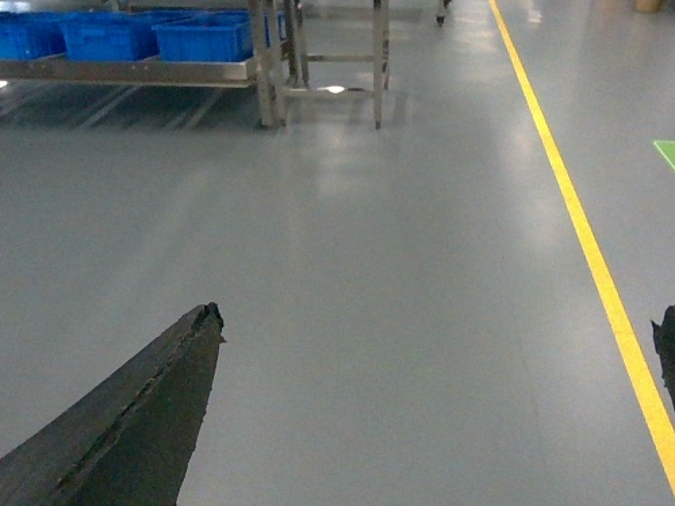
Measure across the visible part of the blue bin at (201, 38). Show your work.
True size ≈ 39.0 cm
Edge pixels: (159, 41), (251, 36)
Apparent size = √((251 − 159)² + (41 − 36)²) = 92 px
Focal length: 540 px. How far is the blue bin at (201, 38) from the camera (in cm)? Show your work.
Depth = focal length × true size ÷ apparent size = 540 × 39.0 ÷ 92 = 228.9 cm
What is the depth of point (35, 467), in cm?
6.2
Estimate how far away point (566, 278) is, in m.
1.66
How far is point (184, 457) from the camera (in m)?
0.09
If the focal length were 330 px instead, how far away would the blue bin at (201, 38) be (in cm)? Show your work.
Depth = focal length × true size ÷ apparent size = 330 × 39.0 ÷ 92 = 139.9 cm
